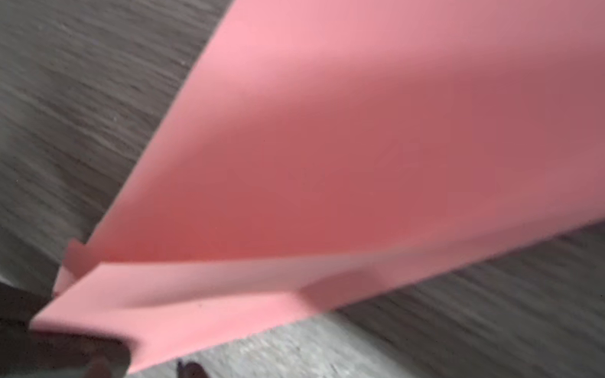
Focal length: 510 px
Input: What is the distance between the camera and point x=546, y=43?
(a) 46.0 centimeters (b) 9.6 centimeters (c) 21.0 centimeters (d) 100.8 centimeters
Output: b
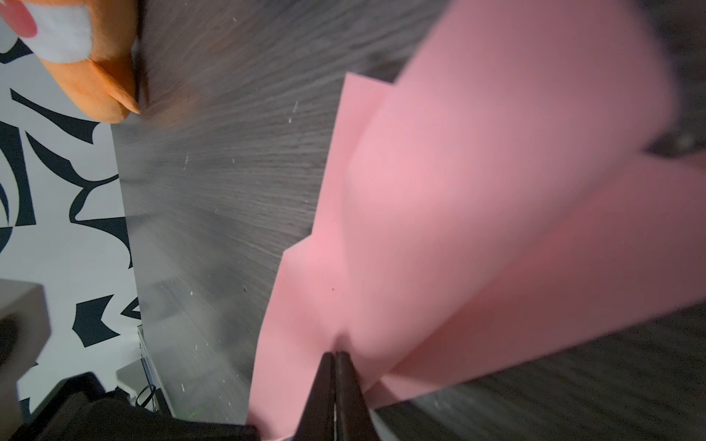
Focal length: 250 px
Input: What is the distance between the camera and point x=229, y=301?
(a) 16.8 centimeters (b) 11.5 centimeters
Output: a
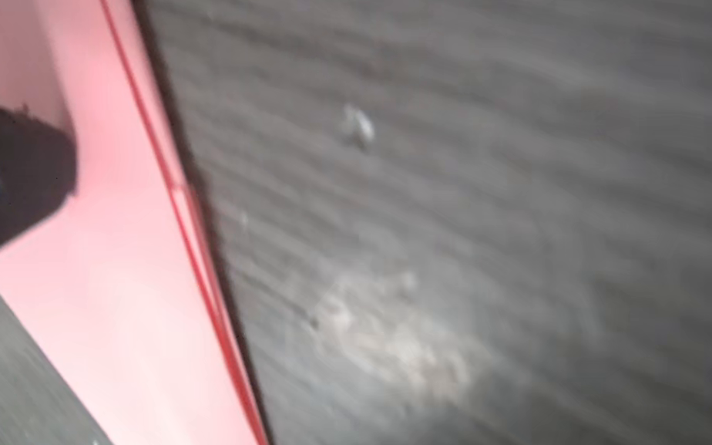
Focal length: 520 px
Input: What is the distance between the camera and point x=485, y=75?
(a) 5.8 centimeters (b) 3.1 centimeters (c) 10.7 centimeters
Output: a
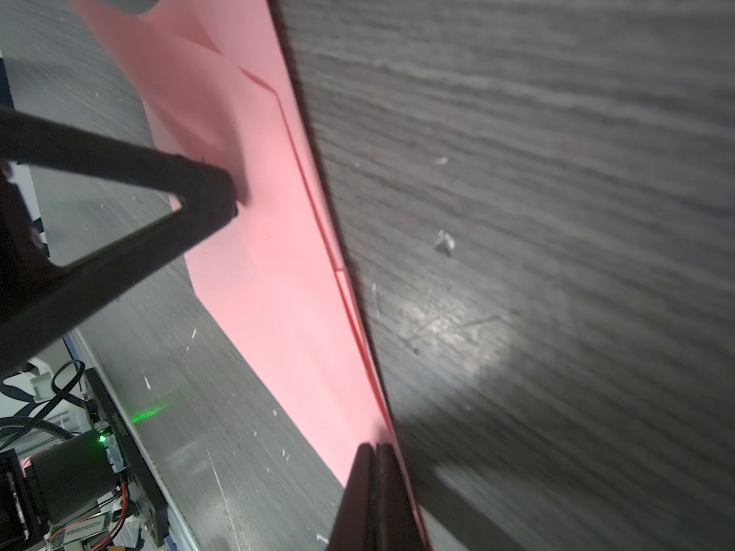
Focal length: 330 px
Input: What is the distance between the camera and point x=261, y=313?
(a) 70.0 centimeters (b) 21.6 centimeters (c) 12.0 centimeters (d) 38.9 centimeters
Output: c
